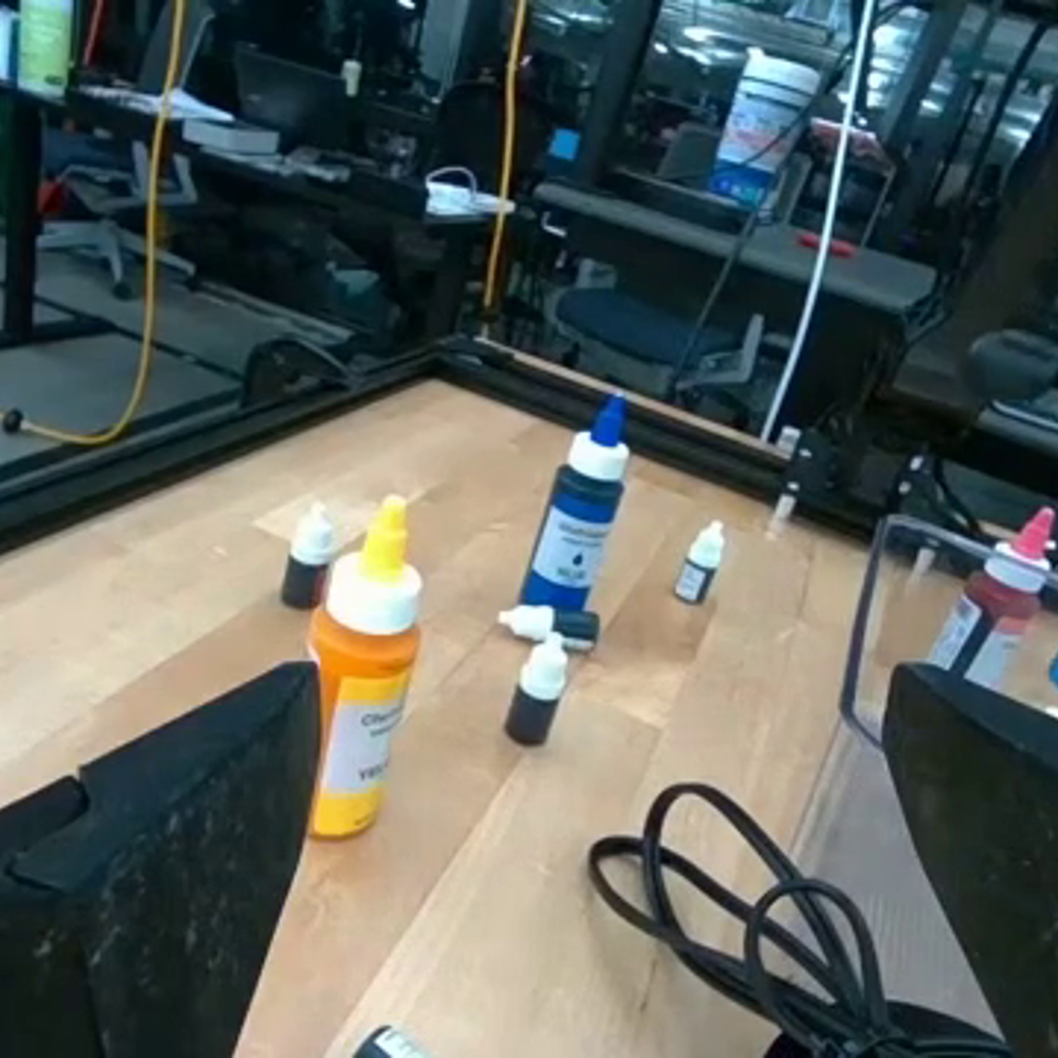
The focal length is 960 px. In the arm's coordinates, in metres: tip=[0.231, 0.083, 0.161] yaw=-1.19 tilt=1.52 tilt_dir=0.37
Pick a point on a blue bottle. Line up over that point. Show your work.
Blue bottle: pixel (586, 495)
Spot straight below the gripper: below the image
Offset right in the image ≈ 0.056 m
Offset up in the image ≈ 0.325 m
Image right, in the arm's axes = (cos(yaw), sin(yaw)) = (cos(-1.19), sin(-1.19)) = (0.372, -0.928)
Image up, in the arm's axes = (-sin(yaw), cos(yaw)) = (0.928, 0.372)
Move = offset right * image right + offset up * image up = 0.056 * (0.372, -0.928) + 0.325 * (0.928, 0.372) = (0.322, 0.069) m
Goal = tip + move = (0.231, 0.083) + (0.322, 0.069) = (0.553, 0.152) m
Distance to move = sqrt(0.322^2 + 0.069^2) = 0.329 m
Lined up to begin with (within 0.02 m)? 0.329 >= 0.02, so no
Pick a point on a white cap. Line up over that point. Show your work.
White cap: pixel (548, 665)
Spot straight below the gripper: below the image
Offset right in the image ≈ 0.050 m
Offset up in the image ≈ 0.251 m
Image right, in the arm's axes = (cos(yaw), sin(yaw)) = (cos(-1.19), sin(-1.19)) = (0.372, -0.928)
Image up, in the arm's axes = (-sin(yaw), cos(yaw)) = (0.928, 0.372)
Move = offset right * image right + offset up * image up = 0.050 * (0.372, -0.928) + 0.251 * (0.928, 0.372) = (0.252, 0.047) m
Goal = tip + move = (0.231, 0.083) + (0.252, 0.047) = (0.483, 0.130) m
Distance to move = sqrt(0.252^2 + 0.047^2) = 0.256 m
Lined up to begin with (within 0.02 m)? 0.256 >= 0.02, so no
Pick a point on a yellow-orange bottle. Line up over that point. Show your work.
Yellow-orange bottle: pixel (362, 633)
Spot straight below the gripper: below the image
Offset right in the image ≈ -0.027 m
Offset up in the image ≈ 0.165 m
Image right, in the arm's axes = (cos(yaw), sin(yaw)) = (cos(-1.19), sin(-1.19)) = (0.372, -0.928)
Image up, in the arm's axes = (-sin(yaw), cos(yaw)) = (0.928, 0.372)
Move = offset right * image right + offset up * image up = -0.027 * (0.372, -0.928) + 0.165 * (0.928, 0.372) = (0.143, 0.086) m
Goal = tip + move = (0.231, 0.083) + (0.143, 0.086) = (0.374, 0.169) m
Distance to move = sqrt(0.143^2 + 0.086^2) = 0.167 m
Lined up to begin with (within 0.02 m)? 0.167 >= 0.02, so no
